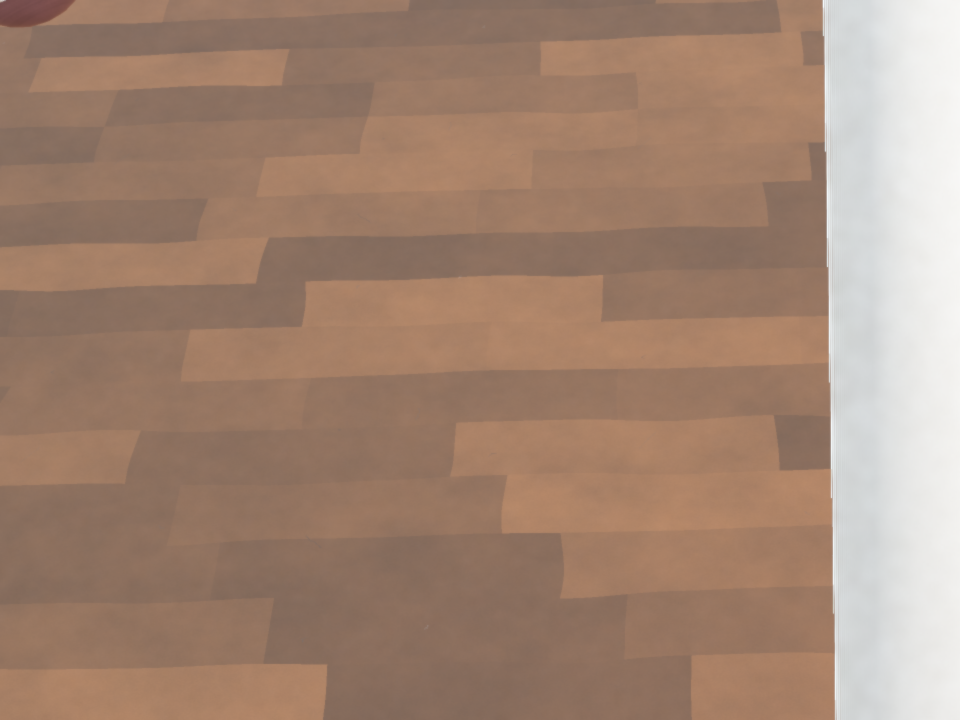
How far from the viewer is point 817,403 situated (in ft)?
5.292

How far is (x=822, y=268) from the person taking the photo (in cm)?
173.7

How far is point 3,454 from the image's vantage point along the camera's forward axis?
5.306 feet

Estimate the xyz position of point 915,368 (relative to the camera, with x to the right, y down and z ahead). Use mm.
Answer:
(134, 3, 882)

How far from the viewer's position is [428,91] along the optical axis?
6.449 feet

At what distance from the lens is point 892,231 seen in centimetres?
86.3

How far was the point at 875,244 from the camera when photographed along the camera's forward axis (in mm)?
869

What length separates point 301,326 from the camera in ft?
5.627

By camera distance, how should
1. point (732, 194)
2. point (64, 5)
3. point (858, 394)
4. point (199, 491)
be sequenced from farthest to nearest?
1. point (732, 194)
2. point (199, 491)
3. point (64, 5)
4. point (858, 394)

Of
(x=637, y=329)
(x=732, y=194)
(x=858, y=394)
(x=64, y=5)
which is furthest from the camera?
(x=732, y=194)

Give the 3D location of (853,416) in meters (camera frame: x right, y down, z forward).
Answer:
(0.119, 0.018, 0.912)

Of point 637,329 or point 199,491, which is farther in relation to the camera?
point 637,329

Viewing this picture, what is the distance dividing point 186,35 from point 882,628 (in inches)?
47.83

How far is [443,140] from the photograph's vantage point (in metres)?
1.904

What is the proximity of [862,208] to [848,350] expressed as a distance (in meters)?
0.055

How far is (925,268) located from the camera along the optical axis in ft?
2.832

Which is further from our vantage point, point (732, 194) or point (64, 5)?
point (732, 194)

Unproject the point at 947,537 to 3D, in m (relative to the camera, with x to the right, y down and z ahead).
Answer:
(0.149, 0.057, 0.912)

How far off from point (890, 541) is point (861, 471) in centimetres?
2.5

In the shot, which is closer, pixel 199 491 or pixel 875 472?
pixel 875 472

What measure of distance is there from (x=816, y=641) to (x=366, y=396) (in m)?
0.338

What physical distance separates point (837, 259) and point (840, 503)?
3.62 inches

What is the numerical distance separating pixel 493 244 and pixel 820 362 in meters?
0.243
